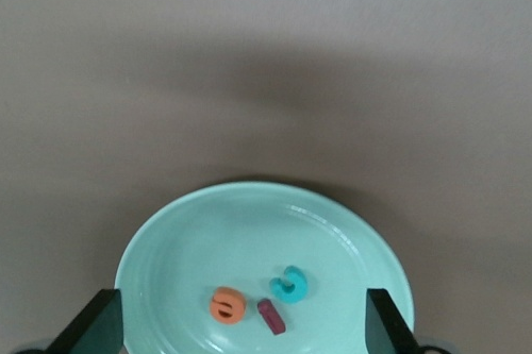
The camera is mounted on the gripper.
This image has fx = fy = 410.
Query: Am I to the right of the green plate at (233, 235), meaning I should slide left? Reply YES or NO.
Result: YES
Query: How much approach distance remains between the fingertips and the green plate at (233, 235) in centimeters? Leave out the unit.
Result: 11
